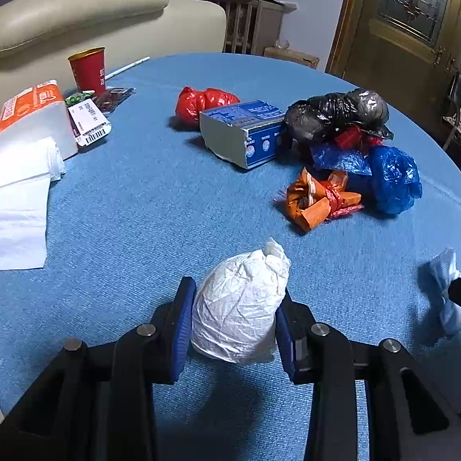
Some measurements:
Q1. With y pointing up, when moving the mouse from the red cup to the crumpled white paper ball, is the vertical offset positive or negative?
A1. Negative.

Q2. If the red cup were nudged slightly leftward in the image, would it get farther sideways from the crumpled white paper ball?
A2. Yes.

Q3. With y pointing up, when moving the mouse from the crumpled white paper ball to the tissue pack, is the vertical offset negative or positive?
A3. Positive.

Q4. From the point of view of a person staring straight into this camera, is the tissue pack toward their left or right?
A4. Right.

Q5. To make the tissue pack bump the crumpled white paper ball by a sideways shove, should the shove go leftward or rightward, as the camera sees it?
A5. Rightward.

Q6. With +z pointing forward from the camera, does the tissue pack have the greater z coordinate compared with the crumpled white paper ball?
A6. Yes.

